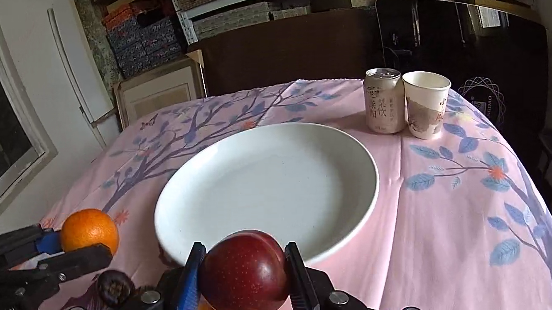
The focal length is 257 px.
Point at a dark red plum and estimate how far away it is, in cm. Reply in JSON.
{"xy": [244, 273], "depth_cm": 9.0}
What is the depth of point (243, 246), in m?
0.097
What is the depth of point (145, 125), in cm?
68.5
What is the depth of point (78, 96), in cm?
122.1
